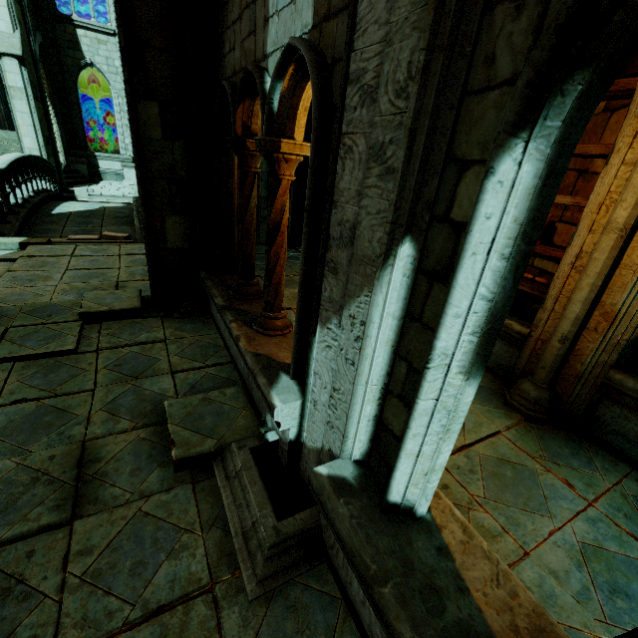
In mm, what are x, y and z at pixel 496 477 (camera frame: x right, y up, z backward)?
(1702, -1511, -3051)

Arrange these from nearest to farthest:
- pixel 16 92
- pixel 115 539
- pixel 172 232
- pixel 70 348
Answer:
pixel 115 539 → pixel 70 348 → pixel 172 232 → pixel 16 92

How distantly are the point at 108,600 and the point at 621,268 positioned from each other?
4.95 metres

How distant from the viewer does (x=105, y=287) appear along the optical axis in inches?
224

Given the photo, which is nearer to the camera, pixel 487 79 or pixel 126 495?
pixel 487 79

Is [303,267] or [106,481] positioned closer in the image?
[303,267]

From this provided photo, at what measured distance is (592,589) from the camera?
2.27 meters

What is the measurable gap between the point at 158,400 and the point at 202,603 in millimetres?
1974

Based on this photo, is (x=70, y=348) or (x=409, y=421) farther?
(x=70, y=348)

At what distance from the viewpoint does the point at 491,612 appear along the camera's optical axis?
1.41 metres

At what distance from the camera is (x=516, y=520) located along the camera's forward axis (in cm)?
267

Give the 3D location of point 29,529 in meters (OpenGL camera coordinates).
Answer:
(-1.97, -1.43, -2.17)

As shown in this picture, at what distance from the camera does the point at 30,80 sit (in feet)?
42.1

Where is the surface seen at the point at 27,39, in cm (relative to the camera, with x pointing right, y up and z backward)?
(-1203, 1154, -1316)

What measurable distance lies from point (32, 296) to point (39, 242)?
3.28 meters

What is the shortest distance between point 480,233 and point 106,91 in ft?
107

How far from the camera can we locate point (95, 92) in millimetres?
23516

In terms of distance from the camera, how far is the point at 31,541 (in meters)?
2.13

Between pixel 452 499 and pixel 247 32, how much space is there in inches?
185

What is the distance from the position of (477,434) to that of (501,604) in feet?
7.32

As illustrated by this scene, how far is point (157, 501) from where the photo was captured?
2.43 metres

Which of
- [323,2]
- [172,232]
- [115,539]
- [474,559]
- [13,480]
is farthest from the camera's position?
[172,232]

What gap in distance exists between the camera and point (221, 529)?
2328 mm
